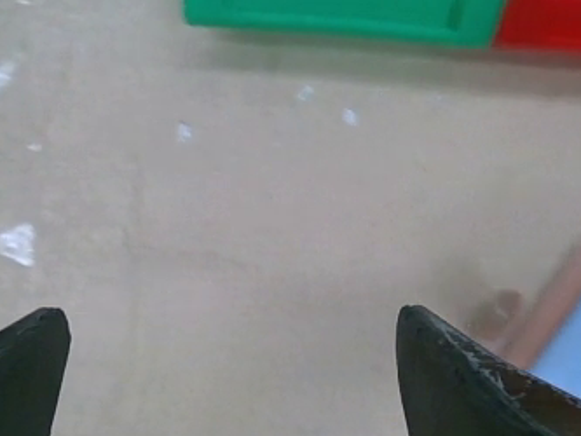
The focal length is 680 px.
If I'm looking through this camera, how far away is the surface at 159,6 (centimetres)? 29.0
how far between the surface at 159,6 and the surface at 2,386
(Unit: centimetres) 21.7
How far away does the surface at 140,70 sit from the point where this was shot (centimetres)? 28.8
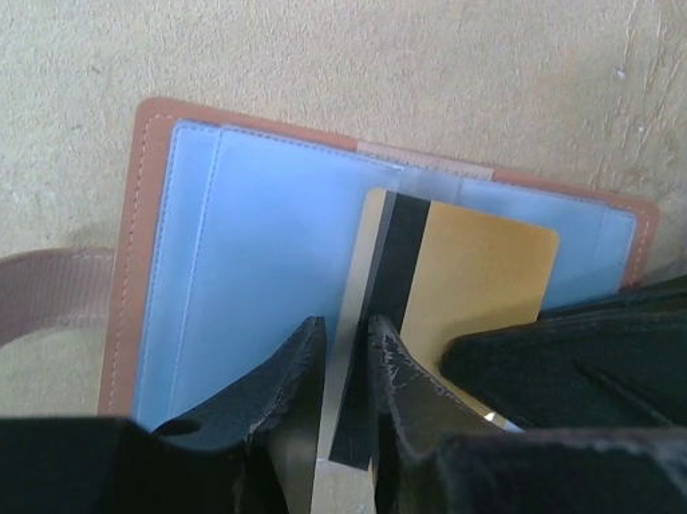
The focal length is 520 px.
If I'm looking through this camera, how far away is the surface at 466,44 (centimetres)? 14.9
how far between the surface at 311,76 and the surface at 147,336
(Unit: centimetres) 8.5
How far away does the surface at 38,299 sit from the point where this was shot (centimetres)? 13.8
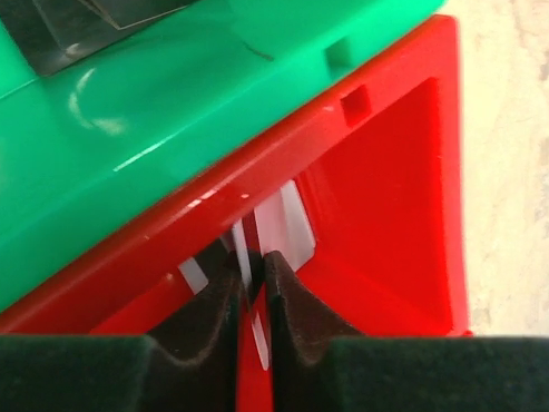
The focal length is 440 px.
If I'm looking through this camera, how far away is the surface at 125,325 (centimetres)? 15.6
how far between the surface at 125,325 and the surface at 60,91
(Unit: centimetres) 9.0
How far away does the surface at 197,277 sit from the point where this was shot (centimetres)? 15.9
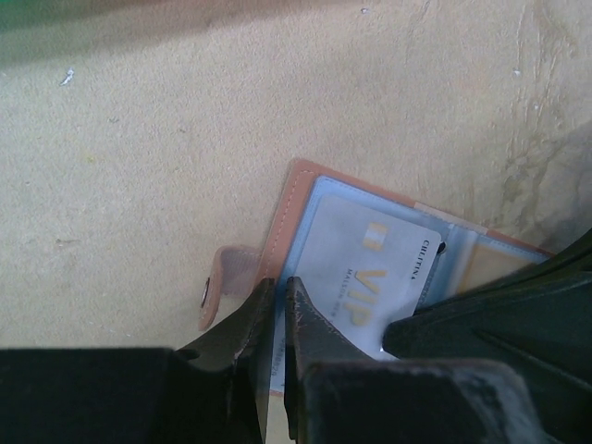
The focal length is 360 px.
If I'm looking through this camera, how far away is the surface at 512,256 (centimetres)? 16.4
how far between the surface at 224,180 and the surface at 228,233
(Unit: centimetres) 2.2
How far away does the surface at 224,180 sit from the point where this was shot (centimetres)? 14.5
